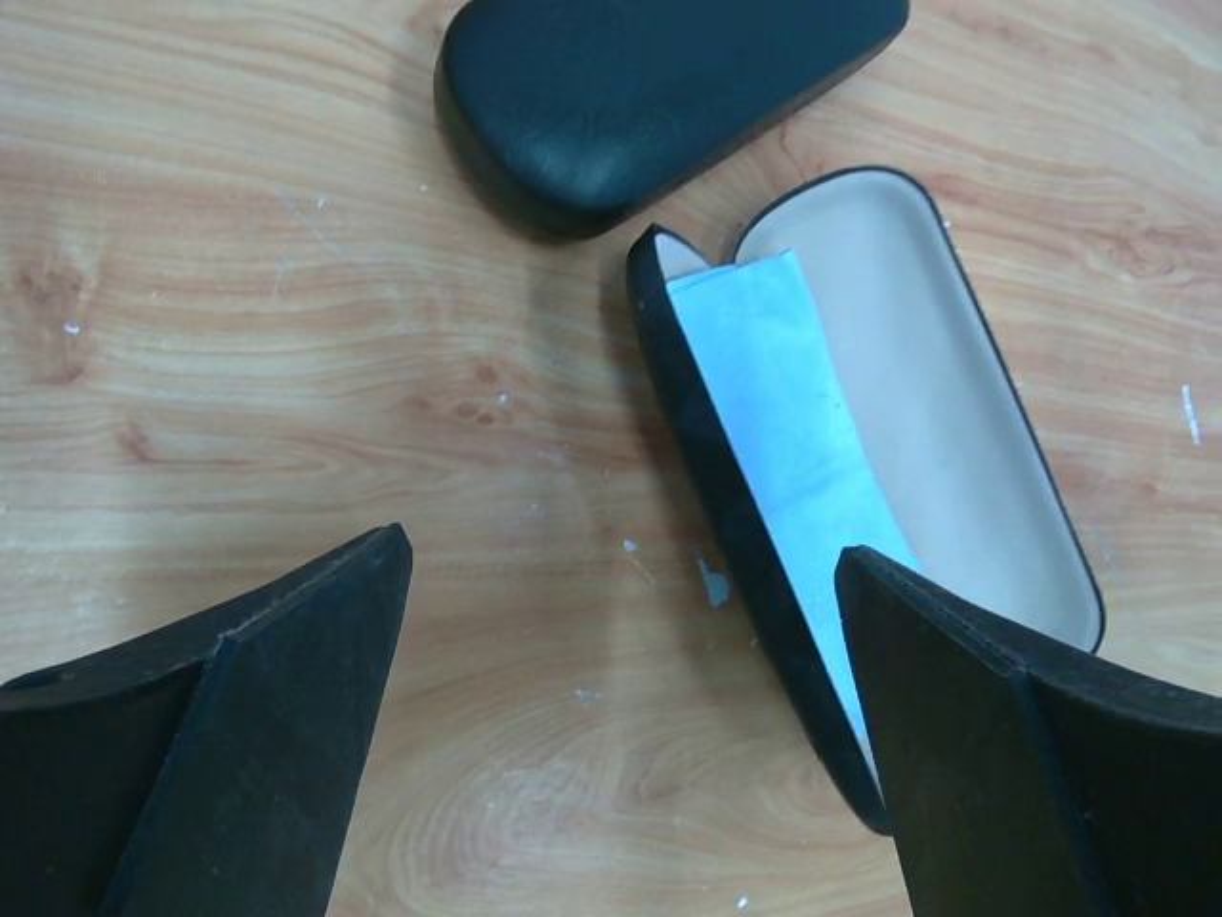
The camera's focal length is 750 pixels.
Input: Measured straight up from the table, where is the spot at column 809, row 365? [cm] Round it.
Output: 2 cm
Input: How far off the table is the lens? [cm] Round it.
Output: 18 cm
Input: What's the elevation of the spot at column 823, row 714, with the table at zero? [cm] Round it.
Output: 4 cm
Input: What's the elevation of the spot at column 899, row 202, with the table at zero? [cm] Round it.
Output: 4 cm
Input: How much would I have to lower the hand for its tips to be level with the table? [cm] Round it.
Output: 5 cm
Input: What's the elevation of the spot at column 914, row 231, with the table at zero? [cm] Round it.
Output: 4 cm
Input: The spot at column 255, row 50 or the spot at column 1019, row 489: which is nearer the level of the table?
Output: the spot at column 255, row 50
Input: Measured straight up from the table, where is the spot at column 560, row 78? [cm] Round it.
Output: 3 cm
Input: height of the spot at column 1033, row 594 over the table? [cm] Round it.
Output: 4 cm
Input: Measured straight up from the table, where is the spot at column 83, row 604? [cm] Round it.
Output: 0 cm
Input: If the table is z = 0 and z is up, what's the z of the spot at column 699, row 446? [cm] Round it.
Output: 4 cm
